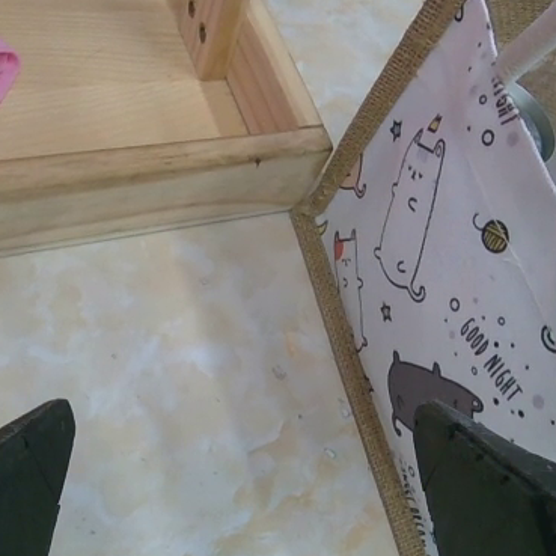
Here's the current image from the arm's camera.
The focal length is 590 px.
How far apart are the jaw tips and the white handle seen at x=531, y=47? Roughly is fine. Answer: about 14 centimetres
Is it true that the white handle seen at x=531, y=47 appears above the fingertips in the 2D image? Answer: yes
